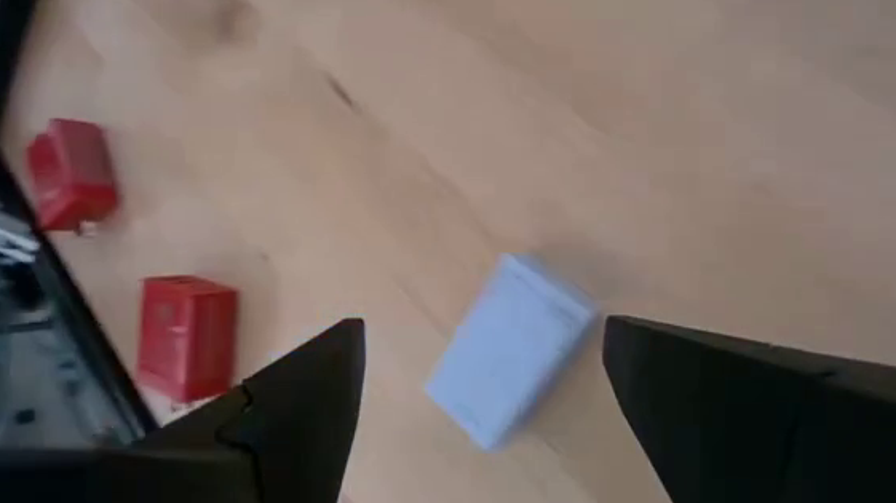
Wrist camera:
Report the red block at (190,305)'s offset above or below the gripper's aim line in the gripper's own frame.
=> 0.056 m down
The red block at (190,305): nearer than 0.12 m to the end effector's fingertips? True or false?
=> False
